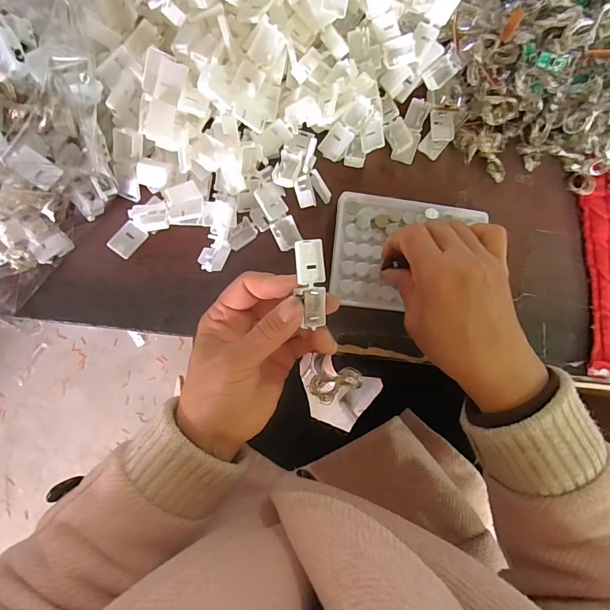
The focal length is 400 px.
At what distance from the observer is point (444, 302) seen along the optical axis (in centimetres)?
25.4

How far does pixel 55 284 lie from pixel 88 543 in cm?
19.2

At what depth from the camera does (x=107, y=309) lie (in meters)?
0.322

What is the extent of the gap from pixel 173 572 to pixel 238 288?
0.169 metres

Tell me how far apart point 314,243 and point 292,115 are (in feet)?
0.420

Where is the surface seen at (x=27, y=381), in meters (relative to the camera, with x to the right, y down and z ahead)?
(-0.677, 0.188, 0.964)

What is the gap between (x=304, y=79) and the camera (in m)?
0.311

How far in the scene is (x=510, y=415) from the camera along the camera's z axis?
246 millimetres

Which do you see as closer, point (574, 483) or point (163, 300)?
point (574, 483)

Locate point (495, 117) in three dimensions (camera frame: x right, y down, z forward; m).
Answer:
(0.165, -0.162, 0.343)

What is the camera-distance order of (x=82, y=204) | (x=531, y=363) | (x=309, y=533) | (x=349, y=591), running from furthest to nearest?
(x=82, y=204)
(x=531, y=363)
(x=309, y=533)
(x=349, y=591)

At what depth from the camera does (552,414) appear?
237mm

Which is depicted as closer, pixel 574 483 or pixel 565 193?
pixel 574 483

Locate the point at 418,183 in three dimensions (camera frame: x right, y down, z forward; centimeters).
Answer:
(10.4, -11.1, 36.1)

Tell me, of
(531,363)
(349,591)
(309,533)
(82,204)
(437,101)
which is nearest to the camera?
(349,591)

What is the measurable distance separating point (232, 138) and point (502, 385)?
0.832 ft

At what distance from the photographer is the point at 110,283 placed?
323 millimetres

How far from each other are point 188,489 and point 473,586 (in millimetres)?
177

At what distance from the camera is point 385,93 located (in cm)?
35.8

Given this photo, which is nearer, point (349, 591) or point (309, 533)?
point (349, 591)

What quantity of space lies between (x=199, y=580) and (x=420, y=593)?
0.116 m

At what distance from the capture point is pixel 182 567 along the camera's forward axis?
0.223 meters

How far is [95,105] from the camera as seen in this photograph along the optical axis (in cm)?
27.8
